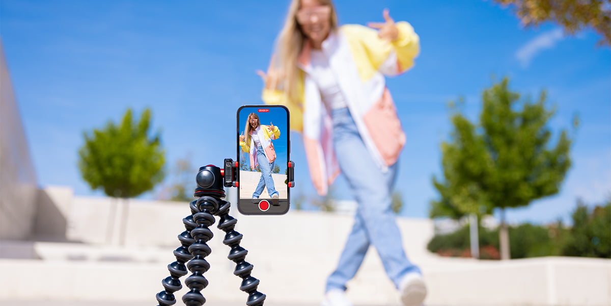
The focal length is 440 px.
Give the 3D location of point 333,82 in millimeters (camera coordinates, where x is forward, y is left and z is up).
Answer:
(3660, -229, 577)

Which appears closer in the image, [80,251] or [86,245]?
[80,251]

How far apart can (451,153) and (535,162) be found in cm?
257

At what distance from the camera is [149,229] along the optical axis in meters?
22.3

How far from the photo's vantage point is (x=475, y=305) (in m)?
6.35

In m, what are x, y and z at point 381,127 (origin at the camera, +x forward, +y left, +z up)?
(3.44, -0.59, 0.20)

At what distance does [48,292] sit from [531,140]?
45.1 feet

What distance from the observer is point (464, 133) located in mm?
14953

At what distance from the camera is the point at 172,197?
38.7 meters

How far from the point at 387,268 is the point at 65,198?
22311 millimetres

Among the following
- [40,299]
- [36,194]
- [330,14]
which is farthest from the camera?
[36,194]

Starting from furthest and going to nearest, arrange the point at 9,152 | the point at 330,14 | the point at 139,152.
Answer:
1. the point at 139,152
2. the point at 9,152
3. the point at 330,14

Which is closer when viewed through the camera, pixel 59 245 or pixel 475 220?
pixel 59 245

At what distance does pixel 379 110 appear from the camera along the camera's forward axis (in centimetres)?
351

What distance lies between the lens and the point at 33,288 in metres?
5.67

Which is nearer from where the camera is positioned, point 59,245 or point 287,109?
point 287,109

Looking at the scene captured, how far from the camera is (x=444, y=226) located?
2723cm

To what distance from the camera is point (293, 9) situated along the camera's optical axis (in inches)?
144

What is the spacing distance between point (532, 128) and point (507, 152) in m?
1.10

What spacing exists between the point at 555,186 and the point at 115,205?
60.9 ft

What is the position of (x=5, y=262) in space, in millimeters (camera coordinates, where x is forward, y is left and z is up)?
(5633, 3807, -1385)

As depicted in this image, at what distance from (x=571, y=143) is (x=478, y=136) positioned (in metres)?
2.91

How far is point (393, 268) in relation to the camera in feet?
9.78
